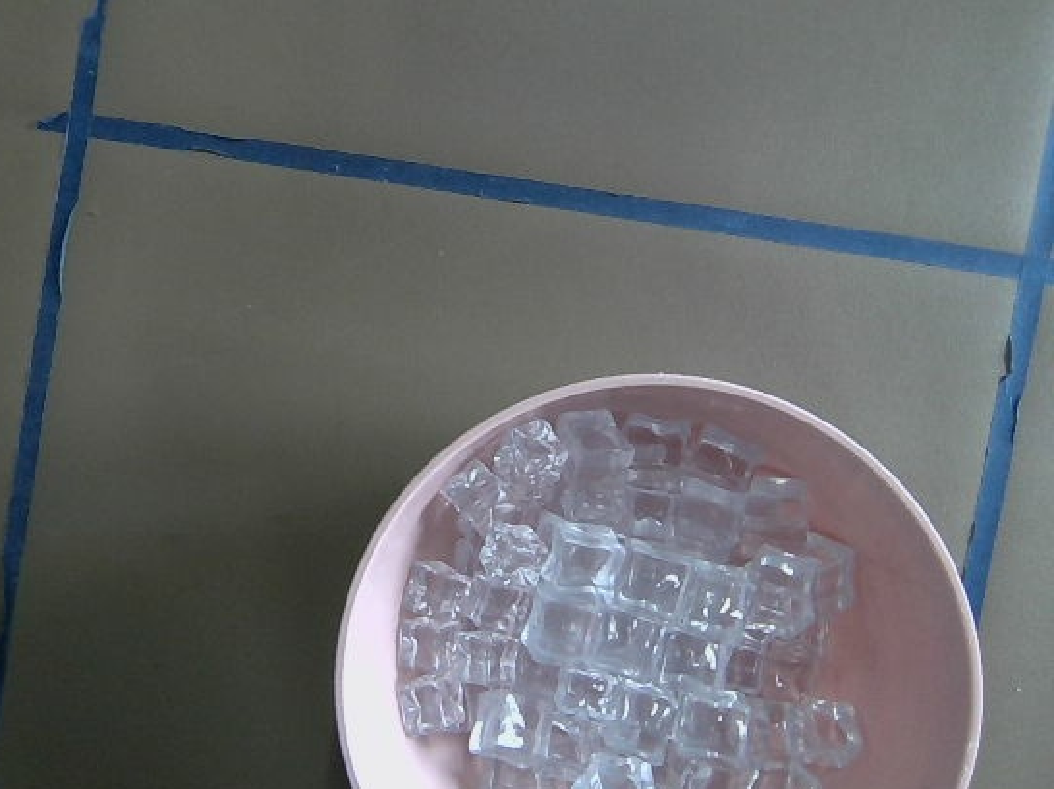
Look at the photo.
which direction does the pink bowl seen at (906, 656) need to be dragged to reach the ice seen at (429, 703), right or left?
Left
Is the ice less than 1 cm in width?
No
